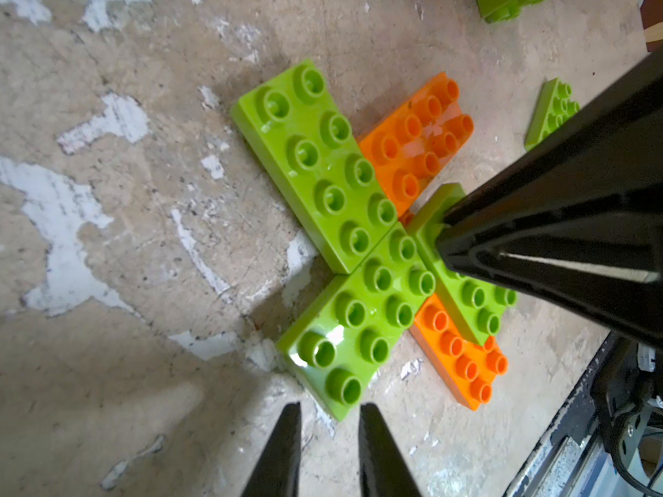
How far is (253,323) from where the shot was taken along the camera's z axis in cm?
11.7

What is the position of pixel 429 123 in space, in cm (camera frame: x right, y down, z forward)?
(4.2, -5.1, 14.3)

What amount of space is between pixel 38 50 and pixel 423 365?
0.17 meters

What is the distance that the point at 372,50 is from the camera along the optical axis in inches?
5.96

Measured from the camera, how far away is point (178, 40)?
0.346 feet

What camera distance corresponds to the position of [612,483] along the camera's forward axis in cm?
26.9

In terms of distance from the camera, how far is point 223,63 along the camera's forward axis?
0.11 meters

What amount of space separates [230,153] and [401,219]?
0.07 metres

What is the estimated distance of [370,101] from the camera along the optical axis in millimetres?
150

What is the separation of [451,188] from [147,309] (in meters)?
0.12

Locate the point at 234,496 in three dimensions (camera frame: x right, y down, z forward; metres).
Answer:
(-0.032, 0.075, 0.112)

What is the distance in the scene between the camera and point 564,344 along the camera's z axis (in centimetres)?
24.4

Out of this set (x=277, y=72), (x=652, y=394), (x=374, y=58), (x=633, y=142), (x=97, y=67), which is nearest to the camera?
(x=633, y=142)

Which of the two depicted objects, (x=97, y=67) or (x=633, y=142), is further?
(x=97, y=67)

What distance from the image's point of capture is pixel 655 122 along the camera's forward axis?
7.1cm

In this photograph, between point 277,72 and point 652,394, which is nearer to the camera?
point 277,72

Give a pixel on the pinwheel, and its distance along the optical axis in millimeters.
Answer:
[397,252], 124 millimeters

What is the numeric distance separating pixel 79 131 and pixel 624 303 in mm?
160
